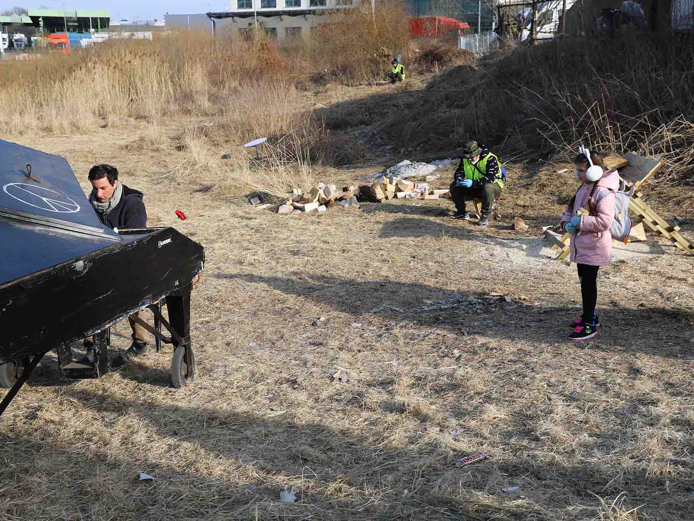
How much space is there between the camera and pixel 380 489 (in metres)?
3.38

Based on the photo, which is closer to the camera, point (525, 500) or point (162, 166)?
point (525, 500)

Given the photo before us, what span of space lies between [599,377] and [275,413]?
221 cm

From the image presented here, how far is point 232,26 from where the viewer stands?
88.6 feet

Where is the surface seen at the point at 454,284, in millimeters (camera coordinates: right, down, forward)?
(1104, 245, 6788)

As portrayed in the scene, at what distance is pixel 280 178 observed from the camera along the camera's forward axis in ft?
37.7

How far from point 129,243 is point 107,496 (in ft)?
4.39

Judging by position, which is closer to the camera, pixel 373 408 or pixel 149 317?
pixel 373 408

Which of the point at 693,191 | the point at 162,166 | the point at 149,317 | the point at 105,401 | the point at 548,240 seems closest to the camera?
the point at 105,401

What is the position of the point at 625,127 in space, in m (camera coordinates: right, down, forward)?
(4.73, -2.27, 11.28)

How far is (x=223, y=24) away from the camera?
29.2 meters

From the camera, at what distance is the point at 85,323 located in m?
3.31

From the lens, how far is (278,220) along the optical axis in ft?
32.6

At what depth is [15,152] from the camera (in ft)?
13.2

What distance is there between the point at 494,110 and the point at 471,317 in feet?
31.1

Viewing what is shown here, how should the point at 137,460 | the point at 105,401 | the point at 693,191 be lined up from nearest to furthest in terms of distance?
the point at 137,460 < the point at 105,401 < the point at 693,191

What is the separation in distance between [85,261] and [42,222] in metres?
0.44

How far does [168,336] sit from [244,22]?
5497cm

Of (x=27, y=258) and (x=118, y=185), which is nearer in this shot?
(x=27, y=258)

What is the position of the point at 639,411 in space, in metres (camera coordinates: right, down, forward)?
(1.78, 0.92, 4.04)

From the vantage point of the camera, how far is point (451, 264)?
24.5ft

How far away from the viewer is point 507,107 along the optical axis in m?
14.1

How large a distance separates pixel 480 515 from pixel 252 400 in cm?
187
